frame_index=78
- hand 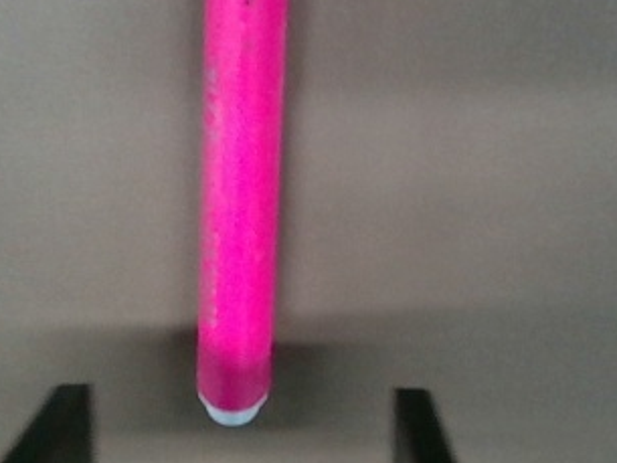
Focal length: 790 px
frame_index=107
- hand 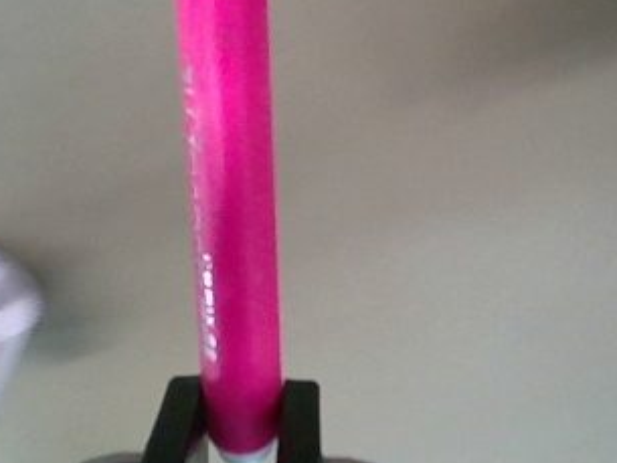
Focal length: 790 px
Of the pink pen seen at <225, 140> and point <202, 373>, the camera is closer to the pink pen seen at <225, 140>.
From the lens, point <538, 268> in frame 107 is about 33 cm away.
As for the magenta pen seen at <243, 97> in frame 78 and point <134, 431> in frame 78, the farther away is point <134, 431> in frame 78.
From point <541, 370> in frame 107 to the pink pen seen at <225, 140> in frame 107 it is 29 cm.
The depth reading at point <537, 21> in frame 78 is 15 cm.
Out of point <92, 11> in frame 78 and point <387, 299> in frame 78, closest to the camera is point <92, 11> in frame 78.
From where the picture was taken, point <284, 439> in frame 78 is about 19 cm away.
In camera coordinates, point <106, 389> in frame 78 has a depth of 19 cm.
